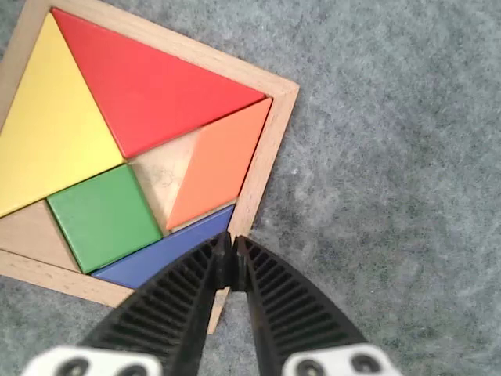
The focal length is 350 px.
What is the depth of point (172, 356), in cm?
7.8
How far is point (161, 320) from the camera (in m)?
0.089
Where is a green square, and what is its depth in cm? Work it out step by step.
Pixel: (103, 215)
Edge pixels: (65, 236), (145, 199)
Size in the image = √((145 - 65)² + (236 - 199)²) = 88 px
Real size ≈ 3.6 cm
Depth = focal length · real size / size in the image = 350 · 3.6 / 88 = 14.3 cm
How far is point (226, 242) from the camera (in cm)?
13.0
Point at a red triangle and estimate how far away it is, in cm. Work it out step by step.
Pixel: (153, 97)
Edge pixels: (119, 147), (158, 51)
Size in the image = √((158 - 119)² + (147 - 51)²) = 104 px
Real size ≈ 4.5 cm
Depth = focal length · real size / size in the image = 350 · 4.5 / 104 = 15.1 cm
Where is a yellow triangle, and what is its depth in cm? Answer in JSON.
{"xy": [56, 139], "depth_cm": 14.7}
